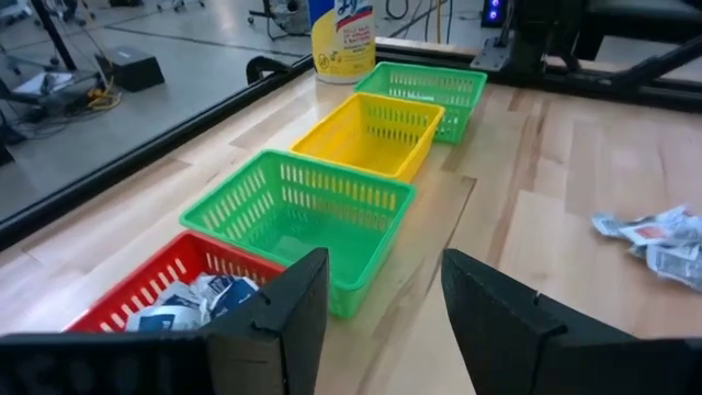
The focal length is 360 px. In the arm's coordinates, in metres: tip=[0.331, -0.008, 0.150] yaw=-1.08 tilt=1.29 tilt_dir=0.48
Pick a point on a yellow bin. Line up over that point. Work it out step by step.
Yellow bin: pixel (371, 137)
Spot straight below the gripper: below the image
Offset right in the image ≈ 0.016 m
Offset up in the image ≈ 0.329 m
Image right, in the arm's axes = (cos(yaw), sin(yaw)) = (cos(-1.08), sin(-1.08)) = (0.471, -0.882)
Image up, in the arm's axes = (-sin(yaw), cos(yaw)) = (0.882, 0.471)
Move = offset right × image right + offset up × image up = 0.016 × (0.471, -0.882) + 0.329 × (0.882, 0.471) = (0.298, 0.141) m
Goal = tip + move = (0.331, -0.008) + (0.298, 0.141) = (0.629, 0.133) m
Distance to move = √(0.298² + 0.141²) = 0.330 m
Lined up before the move (within 0.02 m)? 0.330 ≥ 0.02, so no
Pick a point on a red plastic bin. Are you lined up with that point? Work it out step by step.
Red plastic bin: pixel (193, 256)
Spot straight below the gripper: below the image
Offset right in the image ≈ -0.122 m
Offset up in the image ≈ 0.106 m
Image right, in the arm's axes = (cos(yaw), sin(yaw)) = (cos(-1.08), sin(-1.08)) = (0.471, -0.882)
Image up, in the arm's axes = (-sin(yaw), cos(yaw)) = (0.882, 0.471)
Move = offset right × image right + offset up × image up = -0.122 × (0.471, -0.882) + 0.106 × (0.882, 0.471) = (0.036, 0.158) m
Goal = tip + move = (0.331, -0.008) + (0.036, 0.158) = (0.367, 0.150) m
Distance to move = √(0.036² + 0.158²) = 0.162 m
Lined up (within 0.02 m)? 0.162 ≥ 0.02, so no
